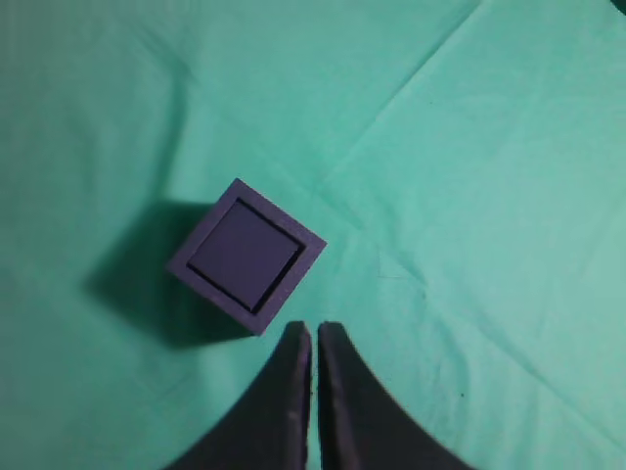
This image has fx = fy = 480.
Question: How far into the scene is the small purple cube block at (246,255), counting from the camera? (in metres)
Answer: I'd say 0.341 m.

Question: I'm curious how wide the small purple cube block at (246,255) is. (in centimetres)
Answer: It measures about 8.1 cm.

